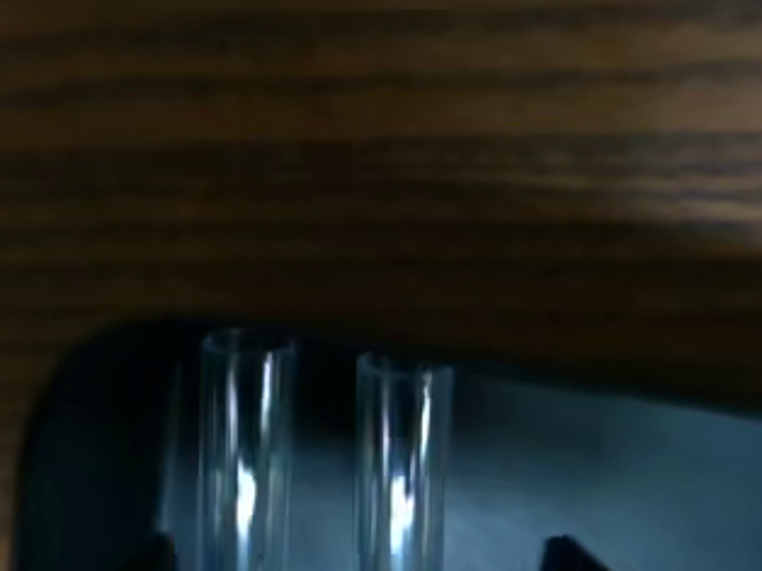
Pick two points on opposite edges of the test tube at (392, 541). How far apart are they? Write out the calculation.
Actual span ≈ 1.5 cm
Edge pixels: (360, 541), (440, 541)
Span in pixels = 440 − 360 = 80 px
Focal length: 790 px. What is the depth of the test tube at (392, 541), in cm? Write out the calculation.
Distance = focal length × actual span / span in pixels = 790 × 1.5 / 80 = 14.8 cm
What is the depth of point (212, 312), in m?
0.143
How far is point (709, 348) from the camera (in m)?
0.144
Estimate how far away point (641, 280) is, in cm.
14.2
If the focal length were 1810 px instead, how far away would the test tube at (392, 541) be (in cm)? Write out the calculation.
Distance = focal length × actual span / span in pixels = 1810 × 1.5 / 80 = 33.9 cm
